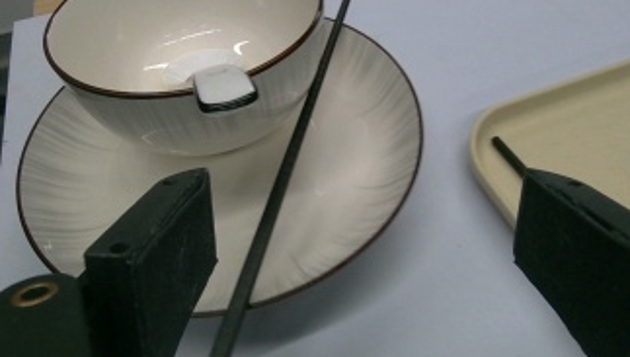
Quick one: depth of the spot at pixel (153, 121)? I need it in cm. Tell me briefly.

Close to 15.7 cm.

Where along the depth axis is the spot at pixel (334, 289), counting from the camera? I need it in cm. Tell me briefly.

About 17.9 cm from the camera.

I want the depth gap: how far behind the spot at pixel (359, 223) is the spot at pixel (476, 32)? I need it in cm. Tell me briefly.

Approximately 9.5 cm.

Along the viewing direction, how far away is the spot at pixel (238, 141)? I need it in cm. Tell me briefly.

About 18.0 cm from the camera.

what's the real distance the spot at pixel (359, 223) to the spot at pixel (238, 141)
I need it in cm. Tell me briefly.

Somewhere around 6.2 cm.

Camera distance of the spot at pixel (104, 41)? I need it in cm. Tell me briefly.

19.6 cm, roughly.

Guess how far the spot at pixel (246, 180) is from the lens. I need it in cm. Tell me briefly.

I'd estimate 20.7 cm.

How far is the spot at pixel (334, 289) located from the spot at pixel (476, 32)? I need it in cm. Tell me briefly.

Approximately 19.7 cm.

